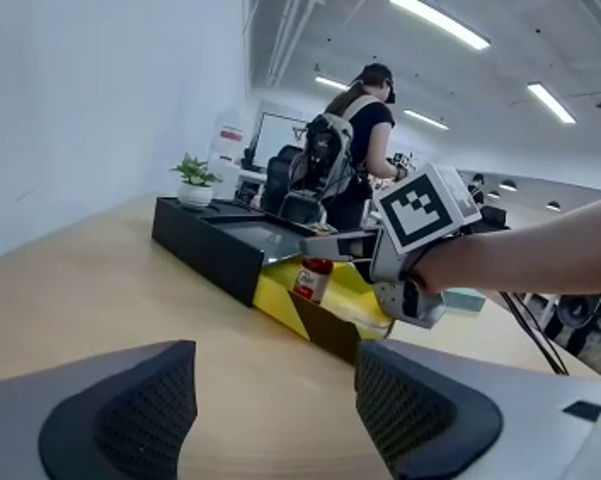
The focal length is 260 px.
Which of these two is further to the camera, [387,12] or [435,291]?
[387,12]

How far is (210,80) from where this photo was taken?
54.48 inches

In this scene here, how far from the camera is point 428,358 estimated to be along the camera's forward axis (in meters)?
0.078

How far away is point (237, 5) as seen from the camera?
55.19 inches

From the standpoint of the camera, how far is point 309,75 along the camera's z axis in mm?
4785

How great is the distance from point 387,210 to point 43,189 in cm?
53.7

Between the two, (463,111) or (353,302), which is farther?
(463,111)

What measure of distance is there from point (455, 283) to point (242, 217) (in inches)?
14.27

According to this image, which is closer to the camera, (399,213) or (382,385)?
(382,385)

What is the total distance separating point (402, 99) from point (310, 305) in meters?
5.797

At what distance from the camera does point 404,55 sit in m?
3.946

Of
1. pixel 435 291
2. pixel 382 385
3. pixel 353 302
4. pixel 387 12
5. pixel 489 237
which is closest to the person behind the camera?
pixel 382 385

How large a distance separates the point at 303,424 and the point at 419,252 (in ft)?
0.617

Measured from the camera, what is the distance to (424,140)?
492.7 centimetres

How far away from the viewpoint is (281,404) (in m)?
0.205

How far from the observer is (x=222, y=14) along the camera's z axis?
1127 millimetres

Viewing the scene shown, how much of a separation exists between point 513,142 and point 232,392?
662.8 centimetres

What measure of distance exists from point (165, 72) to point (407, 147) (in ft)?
17.349

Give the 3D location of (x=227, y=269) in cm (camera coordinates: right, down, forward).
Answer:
(-9.9, 4.2, 34.0)

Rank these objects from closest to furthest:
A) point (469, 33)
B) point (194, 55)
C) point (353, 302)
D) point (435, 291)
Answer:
1. point (435, 291)
2. point (353, 302)
3. point (194, 55)
4. point (469, 33)

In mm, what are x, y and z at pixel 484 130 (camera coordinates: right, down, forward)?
(3976, -2238, 4613)

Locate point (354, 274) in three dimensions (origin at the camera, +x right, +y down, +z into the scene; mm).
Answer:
(99, 64, 465)

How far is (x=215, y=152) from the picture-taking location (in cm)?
207.9
